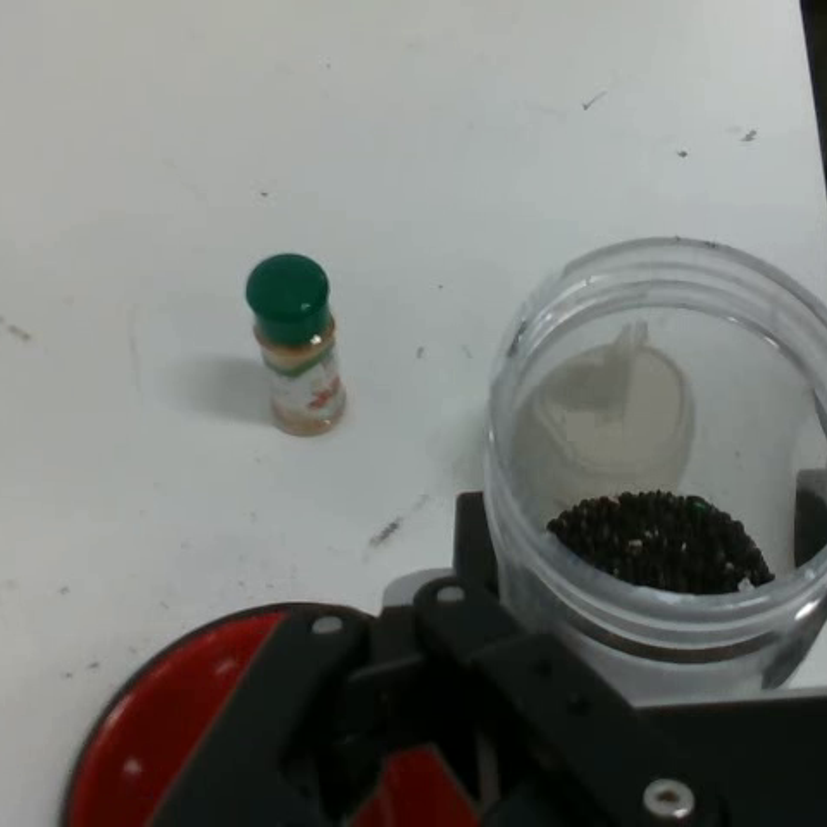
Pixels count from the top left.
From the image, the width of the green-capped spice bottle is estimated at 3.3 centimeters.
